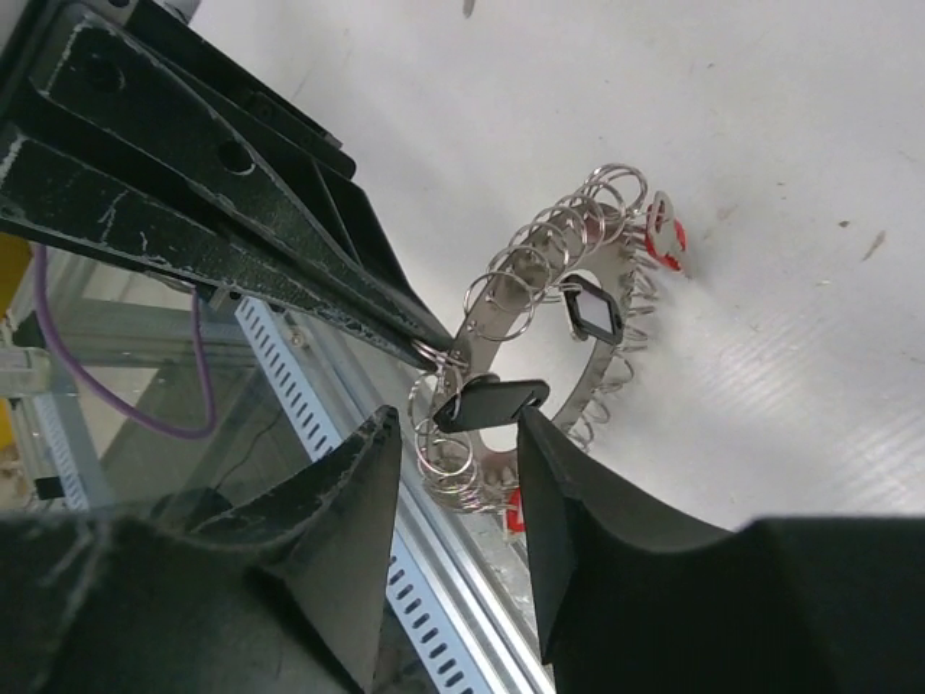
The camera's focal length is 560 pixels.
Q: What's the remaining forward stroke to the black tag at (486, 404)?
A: 2.2 centimeters.
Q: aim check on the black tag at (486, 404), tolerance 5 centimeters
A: Yes.
